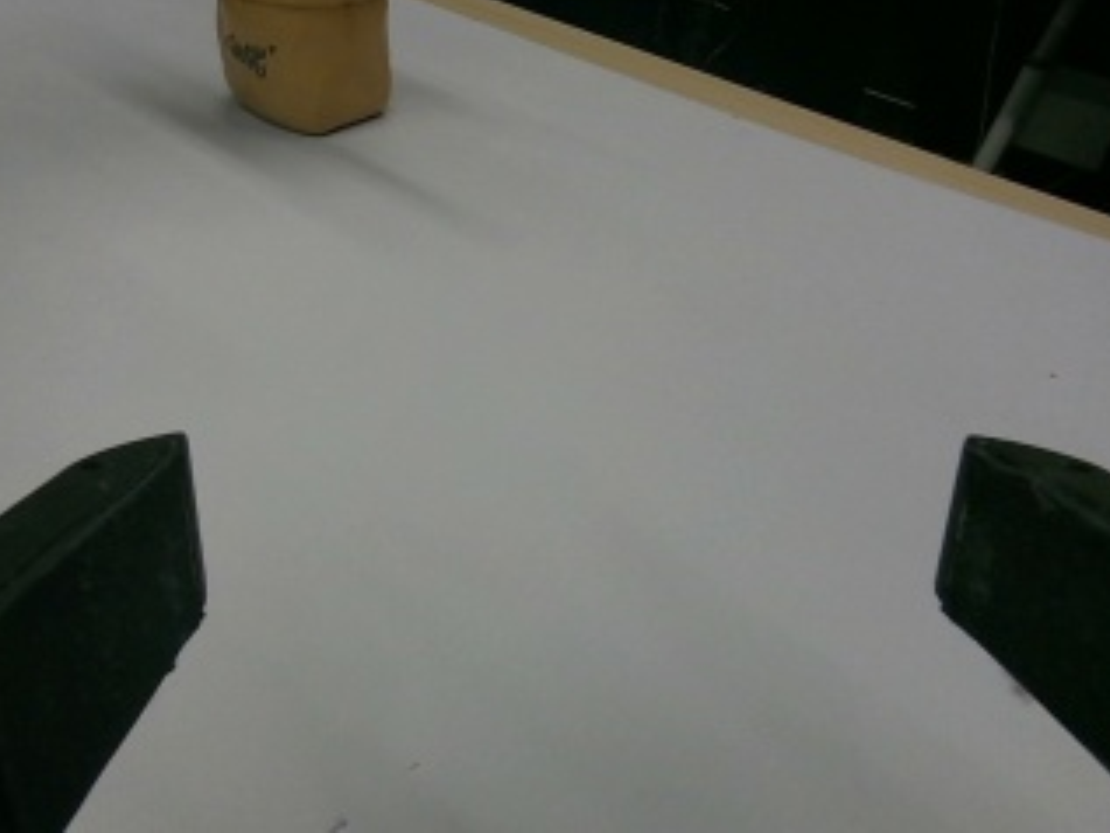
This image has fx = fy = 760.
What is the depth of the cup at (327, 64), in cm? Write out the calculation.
True size ≈ 7.7 cm
Endpoints: (222, 64), (390, 64)
Size in the image = 390 - 222 = 168 px
Depth = focal length × true size / size in the image = 760 × 7.7 / 168 = 34.8 cm
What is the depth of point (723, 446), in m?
0.227
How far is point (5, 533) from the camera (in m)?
0.065
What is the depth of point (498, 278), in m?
0.285
